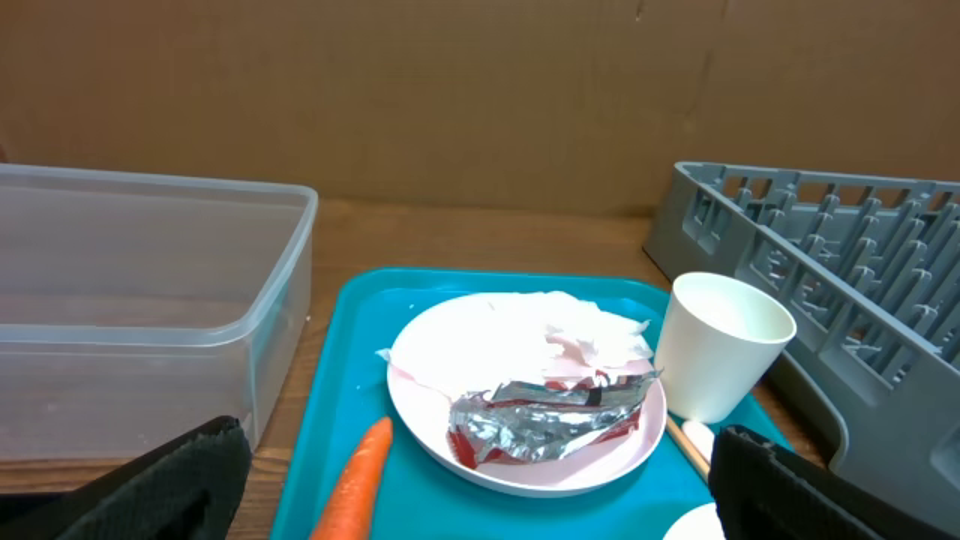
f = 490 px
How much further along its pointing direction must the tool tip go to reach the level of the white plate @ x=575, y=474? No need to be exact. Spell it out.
Thirteen centimetres.

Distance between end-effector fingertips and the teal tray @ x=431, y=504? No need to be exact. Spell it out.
Nineteen centimetres.

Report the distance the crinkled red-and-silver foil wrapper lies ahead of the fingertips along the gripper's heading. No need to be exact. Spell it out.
Fourteen centimetres.

